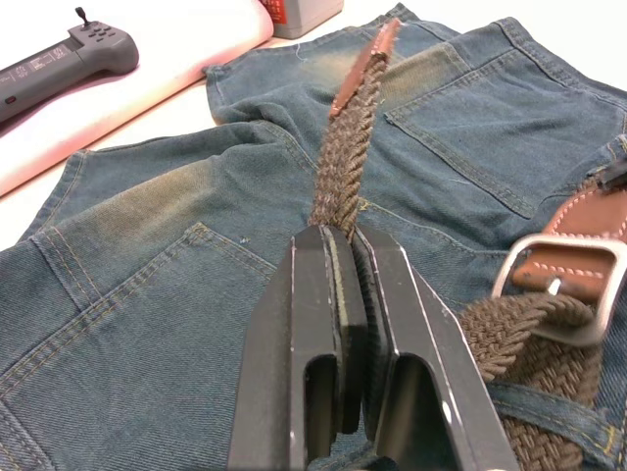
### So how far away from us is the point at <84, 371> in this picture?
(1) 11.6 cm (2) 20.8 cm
2

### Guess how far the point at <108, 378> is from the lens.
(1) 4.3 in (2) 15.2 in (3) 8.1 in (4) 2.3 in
3

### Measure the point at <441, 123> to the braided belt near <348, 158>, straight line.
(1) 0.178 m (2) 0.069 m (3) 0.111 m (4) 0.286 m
4

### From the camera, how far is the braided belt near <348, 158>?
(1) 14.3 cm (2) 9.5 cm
2

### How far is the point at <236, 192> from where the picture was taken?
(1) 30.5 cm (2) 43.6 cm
1

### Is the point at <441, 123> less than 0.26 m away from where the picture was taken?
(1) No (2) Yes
1

